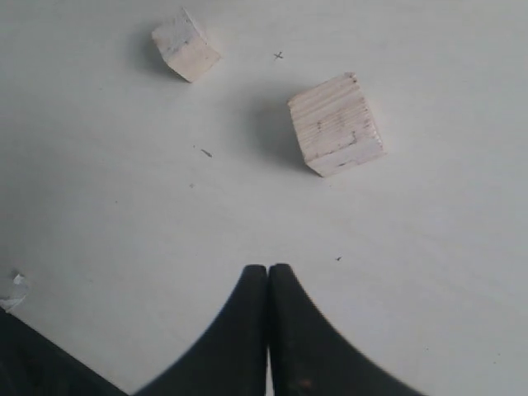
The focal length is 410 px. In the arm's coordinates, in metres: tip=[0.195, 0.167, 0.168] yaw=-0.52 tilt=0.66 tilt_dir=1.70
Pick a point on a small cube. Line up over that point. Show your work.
Small cube: at (338, 138)
Where the gripper would land: (372, 267)
Offset right in the picture ~ -0.013 m
Offset up in the picture ~ 0.086 m
Picture right, in the arm's axes = (cos(yaw), sin(yaw)) = (cos(-0.52), sin(-0.52)) = (0.868, -0.497)
Picture up, in the arm's axes = (-sin(yaw), cos(yaw)) = (0.497, 0.868)
Move = offset right * picture right + offset up * picture up = -0.013 * (0.868, -0.497) + 0.086 * (0.497, 0.868) = (0.031, 0.081) m
Target = tip + move = (0.195, 0.167) + (0.031, 0.081) = (0.226, 0.248) m
Distance to move = sqrt(0.031**2 + 0.081**2) = 0.087 m
Lined up before moving (within 0.02 m)? 0.087 >= 0.02, so no
